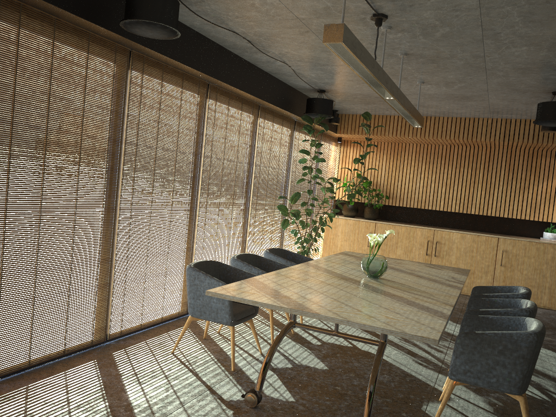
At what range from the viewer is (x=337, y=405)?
13.6ft

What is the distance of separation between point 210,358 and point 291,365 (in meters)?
0.83

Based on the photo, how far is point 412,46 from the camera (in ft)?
17.3

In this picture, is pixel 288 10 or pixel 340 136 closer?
pixel 288 10

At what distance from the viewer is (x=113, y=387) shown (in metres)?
4.06

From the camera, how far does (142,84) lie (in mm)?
5129

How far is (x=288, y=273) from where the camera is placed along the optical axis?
502 centimetres

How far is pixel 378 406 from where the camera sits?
4.20 metres

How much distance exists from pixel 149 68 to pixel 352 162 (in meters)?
6.94

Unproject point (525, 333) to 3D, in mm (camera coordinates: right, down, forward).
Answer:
(1872, 945, 3638)

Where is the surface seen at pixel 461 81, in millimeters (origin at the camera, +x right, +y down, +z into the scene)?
(2499, -1737, 6567)

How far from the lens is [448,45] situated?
5125 mm

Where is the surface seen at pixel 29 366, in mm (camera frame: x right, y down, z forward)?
(-2184, 1388, 4223)

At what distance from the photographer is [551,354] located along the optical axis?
6.24m

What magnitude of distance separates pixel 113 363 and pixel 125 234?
1.33 meters

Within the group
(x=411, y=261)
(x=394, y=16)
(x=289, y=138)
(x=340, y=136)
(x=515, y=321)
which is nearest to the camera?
(x=515, y=321)

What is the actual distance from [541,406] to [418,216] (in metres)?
6.64

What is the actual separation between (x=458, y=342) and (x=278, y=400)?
157cm

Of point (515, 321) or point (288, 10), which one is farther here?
point (288, 10)

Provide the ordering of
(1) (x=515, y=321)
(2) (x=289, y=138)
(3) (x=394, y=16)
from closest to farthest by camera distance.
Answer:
(1) (x=515, y=321)
(3) (x=394, y=16)
(2) (x=289, y=138)

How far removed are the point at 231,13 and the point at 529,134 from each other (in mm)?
6488

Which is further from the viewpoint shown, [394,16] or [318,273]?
[318,273]

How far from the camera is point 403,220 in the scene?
1108cm
